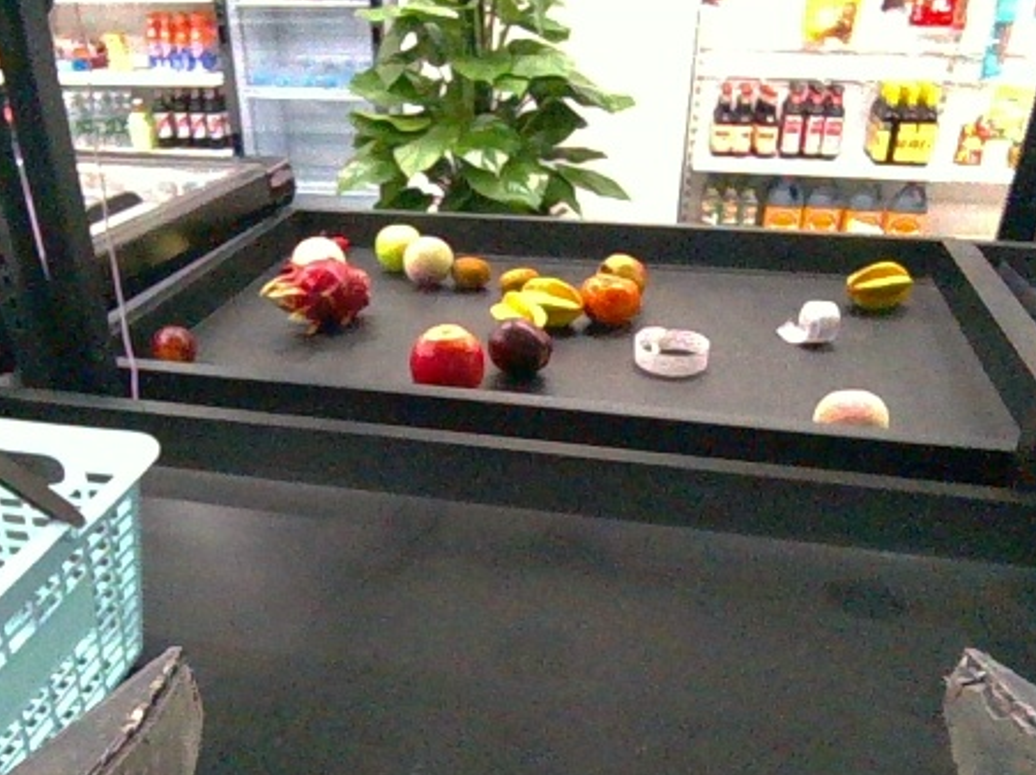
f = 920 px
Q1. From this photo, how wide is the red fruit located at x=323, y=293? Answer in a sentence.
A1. My estimate is 11 cm.

